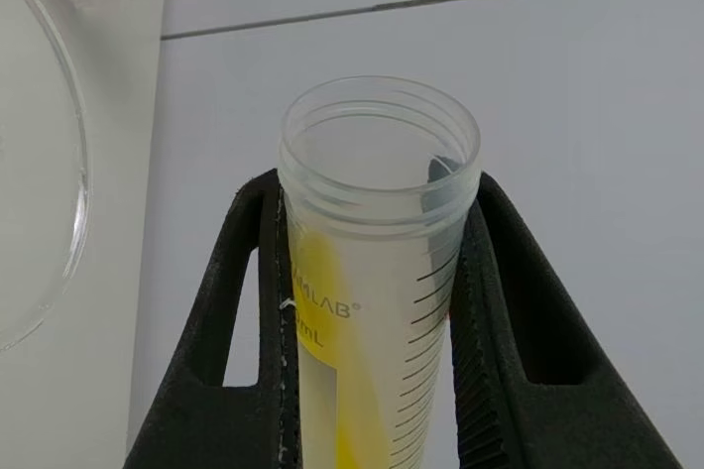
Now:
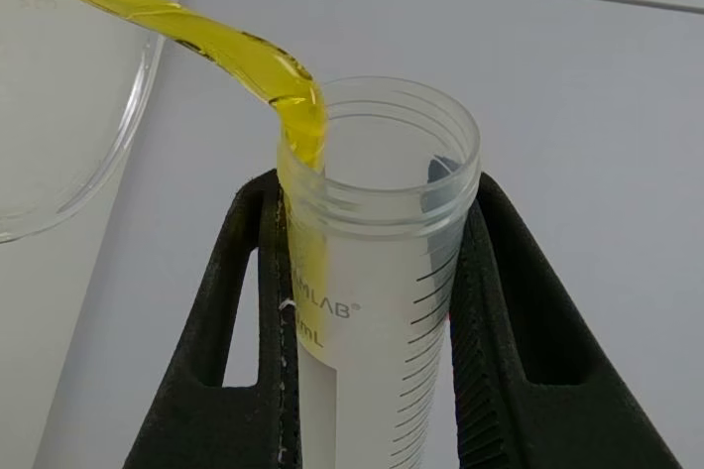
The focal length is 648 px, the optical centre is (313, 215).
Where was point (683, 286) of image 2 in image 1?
[698, 243]
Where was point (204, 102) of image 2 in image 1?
[196, 183]
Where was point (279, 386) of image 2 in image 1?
on the gripper
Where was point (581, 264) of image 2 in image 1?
[590, 247]
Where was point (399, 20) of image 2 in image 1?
[357, 59]
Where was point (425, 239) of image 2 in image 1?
moved
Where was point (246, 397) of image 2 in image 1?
on the gripper
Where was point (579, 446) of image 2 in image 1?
on the gripper
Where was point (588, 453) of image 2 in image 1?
on the gripper
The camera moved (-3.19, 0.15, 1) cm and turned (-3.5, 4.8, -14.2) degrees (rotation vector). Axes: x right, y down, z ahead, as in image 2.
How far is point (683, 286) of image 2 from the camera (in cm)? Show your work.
In image 1: (698, 243)
Lens distortion: small
With the camera's turn undone = (698, 243) rotated by (3.5, -4.8, 14.2) degrees = (614, 286)
Shift in x = 614 - 683 = -69 px
Pixels from centre = 614 - 313 = 301 px
Depth = (focal length · move right - pixels from centre · move ahead) / shift = (648 · (-3.19) - 301 · 1) / (-69) = (-2067.12 - 301) / (-69) = -2368.12 / (-69) = 34.3 cm
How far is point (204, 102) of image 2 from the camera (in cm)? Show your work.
In image 1: (196, 183)
Lens distortion: small
With the camera's turn undone = (196, 183) rotated by (3.5, -4.8, 14.2) degrees = (155, 107)
Shift in x = 155 - 204 = -49 px
Pixels from centre = 155 - 313 = -158 px
Depth = (focal length · move right - pixels from centre · move ahead) / shift = (648 · (-3.19) - (-158) · 1) / (-49) = (-2067.12 - (-158)) / (-49) = -1909.12 / (-49) = 39.0 cm
